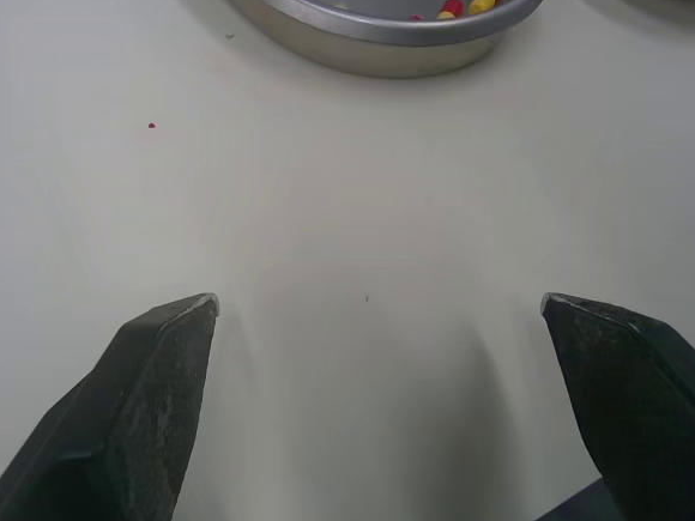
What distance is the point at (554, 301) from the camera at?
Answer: 100 mm
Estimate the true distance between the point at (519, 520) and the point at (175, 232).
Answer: 108 mm
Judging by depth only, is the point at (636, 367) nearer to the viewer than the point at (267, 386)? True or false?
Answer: true
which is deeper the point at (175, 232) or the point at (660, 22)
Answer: the point at (660, 22)
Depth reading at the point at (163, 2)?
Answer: 158 mm
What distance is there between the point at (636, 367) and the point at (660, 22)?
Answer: 181 mm
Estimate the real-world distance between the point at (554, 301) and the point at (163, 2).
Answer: 154 mm
